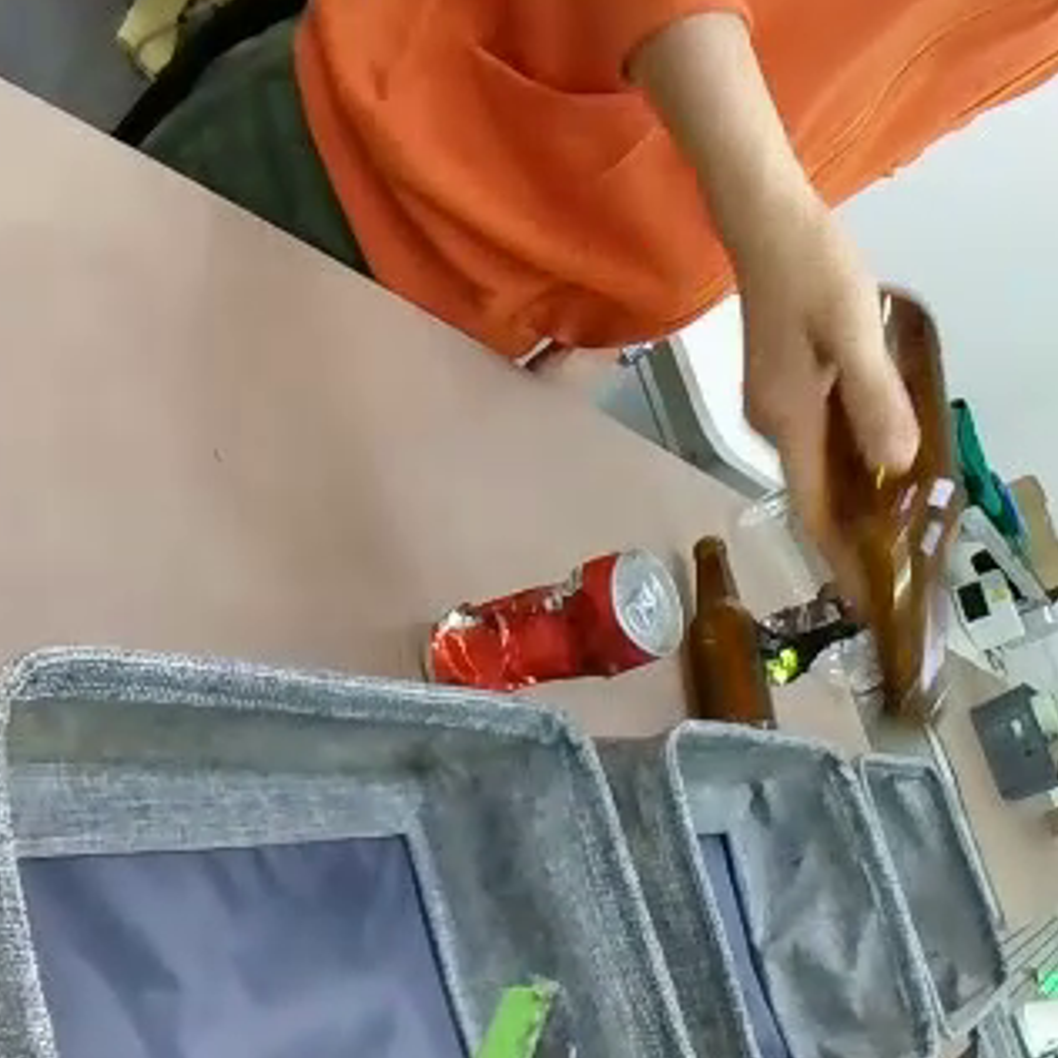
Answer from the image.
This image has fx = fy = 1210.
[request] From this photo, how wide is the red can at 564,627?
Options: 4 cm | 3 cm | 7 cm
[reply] 4 cm
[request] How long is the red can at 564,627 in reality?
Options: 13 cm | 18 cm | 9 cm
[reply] 13 cm
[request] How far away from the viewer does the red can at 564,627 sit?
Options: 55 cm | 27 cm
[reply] 55 cm
